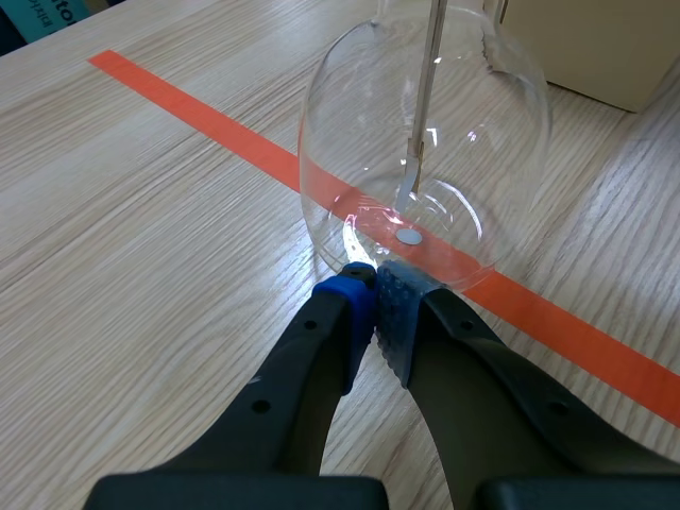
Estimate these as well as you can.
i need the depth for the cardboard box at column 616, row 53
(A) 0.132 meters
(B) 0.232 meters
B

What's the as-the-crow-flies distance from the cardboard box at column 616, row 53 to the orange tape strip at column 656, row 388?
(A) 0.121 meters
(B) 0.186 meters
B

